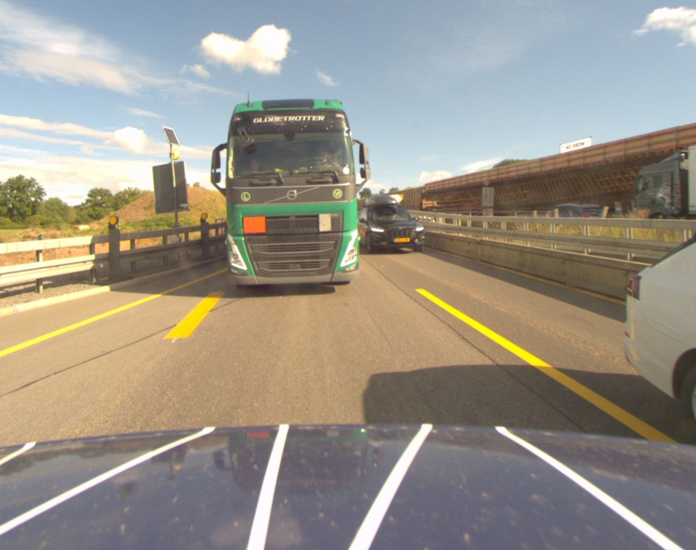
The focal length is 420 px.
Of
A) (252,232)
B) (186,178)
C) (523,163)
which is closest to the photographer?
(252,232)

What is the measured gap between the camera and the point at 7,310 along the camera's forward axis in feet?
22.4

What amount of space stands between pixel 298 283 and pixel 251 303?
1016mm

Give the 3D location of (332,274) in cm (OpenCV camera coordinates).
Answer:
(-35, -3, 808)

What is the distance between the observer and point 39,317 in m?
6.79

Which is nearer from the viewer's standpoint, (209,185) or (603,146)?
(209,185)

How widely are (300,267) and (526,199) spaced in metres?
44.2

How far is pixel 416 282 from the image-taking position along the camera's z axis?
31.8ft

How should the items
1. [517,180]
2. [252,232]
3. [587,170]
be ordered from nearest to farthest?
[252,232], [587,170], [517,180]

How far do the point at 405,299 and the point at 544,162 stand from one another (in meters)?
36.6

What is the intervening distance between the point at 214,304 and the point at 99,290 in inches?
115

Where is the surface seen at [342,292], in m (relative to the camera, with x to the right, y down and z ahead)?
(-0.18, 0.33, 8.63)

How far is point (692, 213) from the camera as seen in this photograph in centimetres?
2082

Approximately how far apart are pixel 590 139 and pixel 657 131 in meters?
5.65

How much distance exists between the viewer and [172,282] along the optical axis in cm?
999

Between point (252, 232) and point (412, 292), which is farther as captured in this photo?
point (412, 292)

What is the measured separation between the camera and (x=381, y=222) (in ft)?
55.6

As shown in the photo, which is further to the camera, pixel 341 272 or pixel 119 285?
pixel 119 285

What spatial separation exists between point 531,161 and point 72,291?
4118 cm

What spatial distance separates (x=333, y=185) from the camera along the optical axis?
25.7 ft

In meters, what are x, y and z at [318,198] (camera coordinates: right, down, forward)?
(-0.60, -1.43, 7.80)

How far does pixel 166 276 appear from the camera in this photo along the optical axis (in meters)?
10.2

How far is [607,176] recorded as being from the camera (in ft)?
127
